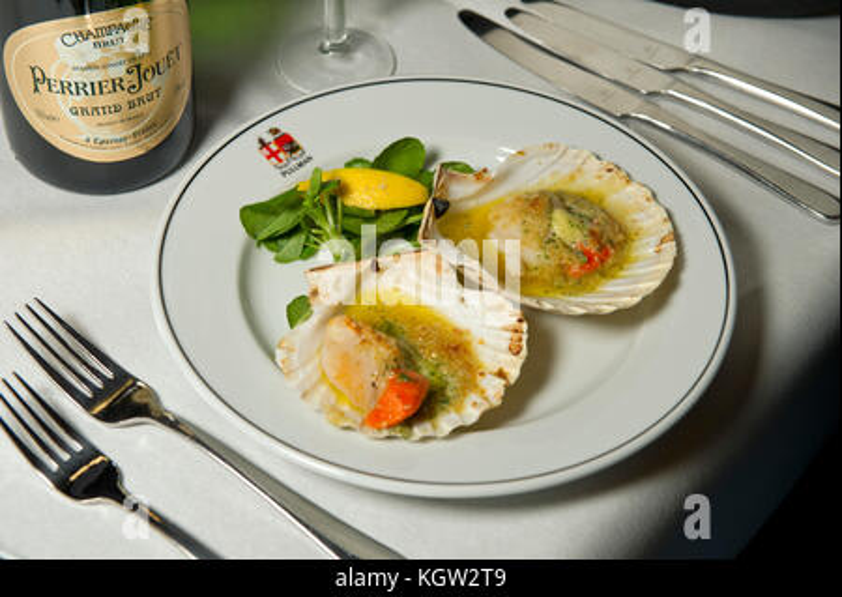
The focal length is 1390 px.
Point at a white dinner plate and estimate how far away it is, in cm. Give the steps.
Position in the image: (564, 364)
Edges: (159, 246), (721, 347)
Size in pixels = sqrt((721 - 159)^2 + (347 - 246)^2) = 571 px
Real size: about 25.8 cm
Distance from the camera = focal length * real size / size in pixels = 1390 * 25.8 / 571 = 62.8 cm
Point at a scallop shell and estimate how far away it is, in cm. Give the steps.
Position in the image: (573, 182)
Edges: (435, 186), (676, 251)
Size in pixels = sqrt((676 - 435)^2 + (251 - 186)^2) = 250 px
Real size: about 12.1 cm
Distance from the camera = focal length * real size / size in pixels = 1390 * 12.1 / 250 = 67.3 cm
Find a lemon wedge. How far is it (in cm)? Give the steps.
Position in the image: (375, 189)
Edges: (300, 184), (427, 195)
Size in pixels = sqrt((427 - 300)^2 + (195 - 184)^2) = 127 px
Real size: about 6.1 cm
Distance from the camera = focal length * real size / size in pixels = 1390 * 6.1 / 127 = 66.8 cm
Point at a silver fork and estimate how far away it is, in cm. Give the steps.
Position in the image: (145, 407)
Edges: (6, 324), (399, 556)
Size in pixels = sqrt((399 - 6)^2 + (556 - 324)^2) = 456 px
Real size: about 19.8 cm
Distance from the camera = focal length * real size / size in pixels = 1390 * 19.8 / 456 = 60.4 cm
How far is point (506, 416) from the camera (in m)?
0.61
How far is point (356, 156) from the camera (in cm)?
70.9
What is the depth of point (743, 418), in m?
0.63
